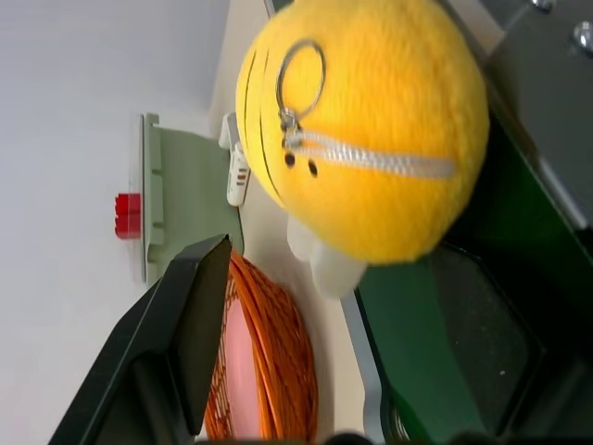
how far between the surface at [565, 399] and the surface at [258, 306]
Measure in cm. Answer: The surface at [565, 399] and the surface at [258, 306] sit about 25.0 centimeters from each other.
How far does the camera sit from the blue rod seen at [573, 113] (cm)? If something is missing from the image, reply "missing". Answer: missing
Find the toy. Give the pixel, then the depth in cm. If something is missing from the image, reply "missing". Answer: [365, 147], 7.5 centimeters
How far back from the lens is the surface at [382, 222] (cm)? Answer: The image puts the surface at [382, 222] at a depth of 7.8 centimeters.
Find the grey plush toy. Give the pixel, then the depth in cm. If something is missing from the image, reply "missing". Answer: missing
